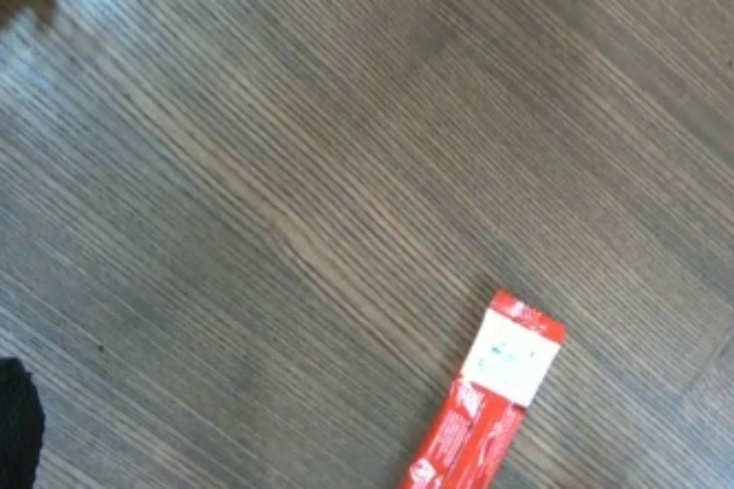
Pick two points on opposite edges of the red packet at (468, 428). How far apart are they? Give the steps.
Physical size ≈ 2.8 cm
Endpoints: (440, 414), (507, 448)
Size in pixels = sqrt((507 - 440)^2 + (448 - 414)^2) = 75 px
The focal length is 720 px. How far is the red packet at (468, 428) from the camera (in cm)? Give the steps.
Depth = focal length * physical size / size in pixels = 720 * 2.8 / 75 = 26.9 cm
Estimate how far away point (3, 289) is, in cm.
22.8
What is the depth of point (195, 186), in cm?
24.2
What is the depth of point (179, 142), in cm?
24.2
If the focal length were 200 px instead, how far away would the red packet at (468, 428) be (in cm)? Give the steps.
Depth = focal length * physical size / size in pixels = 200 * 2.8 / 75 = 7.5 cm
